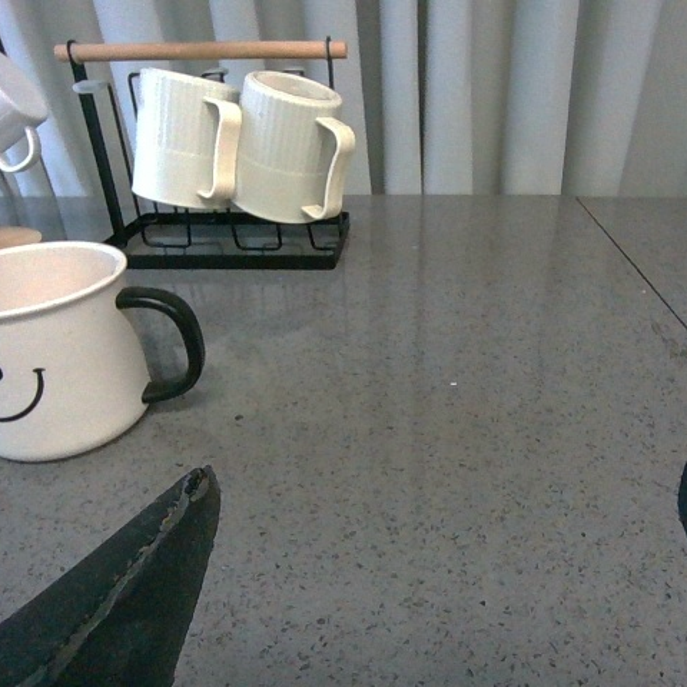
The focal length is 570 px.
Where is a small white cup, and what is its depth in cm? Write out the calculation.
Location: (189, 118)
Endpoints: (181, 207), (192, 76)
Size in the image = sqrt((192 - 181)^2 + (207 - 76)^2) = 131 px
Physical size ≈ 9.8 cm
Depth = focal length * physical size / size in the image = 570 * 9.8 / 131 = 42.6 cm
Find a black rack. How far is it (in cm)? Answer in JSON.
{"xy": [166, 236], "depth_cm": 58.9}
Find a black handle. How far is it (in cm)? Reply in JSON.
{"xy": [135, 296], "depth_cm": 28.0}
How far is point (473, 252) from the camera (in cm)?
54.4
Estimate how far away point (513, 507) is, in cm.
25.7
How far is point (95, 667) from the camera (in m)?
0.065
